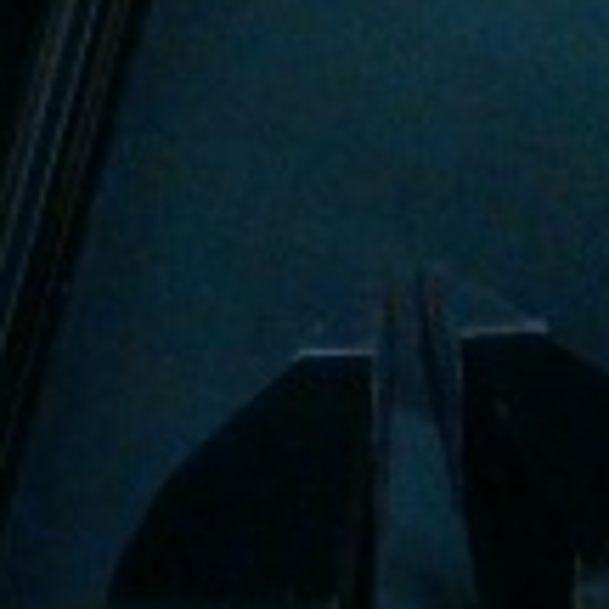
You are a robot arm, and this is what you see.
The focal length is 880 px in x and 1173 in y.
**Question:** So is the spot at (521, 453) further from the camera than 40 mm, would you say? (Y/N)
**Answer:** Y.

**Question:** Less than 100 mm from the camera: is that where the spot at (217, 555) is? (Y/N)
**Answer:** Y.

**Question:** Depth comparison between the spot at (267, 544) and the spot at (335, 386): which is farther?
**Answer:** The spot at (335, 386).

**Question:** At what distance from the camera does the spot at (352, 493) appear? Roughly is fine.
**Answer:** 87 mm.

**Question:** Work out how far the spot at (538, 341) is from the camera's viewpoint. Roughly is fine.
**Answer:** 111 mm.

